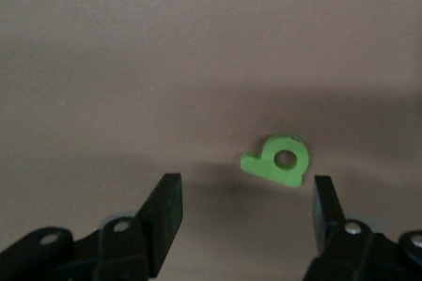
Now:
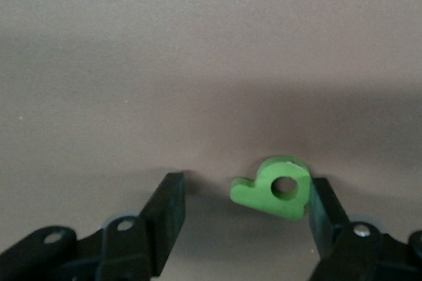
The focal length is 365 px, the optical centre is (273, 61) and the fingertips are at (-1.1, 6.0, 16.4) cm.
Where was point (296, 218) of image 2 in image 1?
[295, 185]
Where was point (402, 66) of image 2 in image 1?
[382, 60]
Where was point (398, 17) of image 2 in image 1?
[378, 17]
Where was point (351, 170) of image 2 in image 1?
[343, 158]
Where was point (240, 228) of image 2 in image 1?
[247, 195]
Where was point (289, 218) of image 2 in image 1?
[289, 184]
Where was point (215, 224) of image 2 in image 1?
[224, 194]
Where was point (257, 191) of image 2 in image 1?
[263, 162]
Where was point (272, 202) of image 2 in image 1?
[274, 171]
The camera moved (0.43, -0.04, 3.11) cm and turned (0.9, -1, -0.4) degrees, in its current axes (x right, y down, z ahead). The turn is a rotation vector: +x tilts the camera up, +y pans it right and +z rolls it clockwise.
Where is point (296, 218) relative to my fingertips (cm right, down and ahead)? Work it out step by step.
In image 1: (295, 185)
Lens distortion: small
Without the rotation = (295, 185) rotated by (-0.9, 1, 0.4) degrees = (301, 192)
Parallax in y = 192 - 218 = -26 px
Pixels from centre = 192 - 61 = 131 px
Depth = (focal length * move down - pixels from centre * move ahead) / parallax = (365 * (-0.04) - 131 * 3.11) / (-26) = (-14.6 - 407.41) / (-26) = -422.01 / (-26) = 16.2 cm
Right of the camera = (x - centre x) * depth / focal length = (296 - 273) * 16.2 / 365 = 1.0 cm
Down from the camera = (y - centre y) * depth / focal length = (218 - 61) * 16.2 / 365 = 7.0 cm
From the fingertips = (right, down, depth) - fingertips = (1.0, 7.0, 16.2) - (-1.1, 6.0, 16.4) = (2.1, 1.0, -0.2) cm
If I closed now, would that point be between the fingertips? maybe
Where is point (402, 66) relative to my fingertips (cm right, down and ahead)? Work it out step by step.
In image 1: (382, 60)
Lens distortion: small
Without the rotation = (382, 60) rotated by (-0.9, 1, 0.4) degrees = (389, 67)
Parallax in x = 389 - 402 = -13 px
Pixels from centre = 389 - 273 = 116 px
Depth = (focal length * move right - pixels from centre * move ahead) / parallax = (365 * 0.43 - 116 * 3.11) / (-13) = (156.95 - 360.76) / (-13) = -203.81 / (-13) = 15.7 cm
Right of the camera = (x - centre x) * depth / focal length = (402 - 273) * 15.7 / 365 = 5.5 cm
Down from the camera = (y - centre y) * depth / focal length = (66 - 61) * 15.7 / 365 = 0.2 cm
From the fingertips = (right, down, depth) - fingertips = (5.5, 0.2, 15.7) - (-1.1, 6.0, 16.4) = (6.6, -5.8, -0.7) cm
If I closed now, would that point be between the fingertips? no
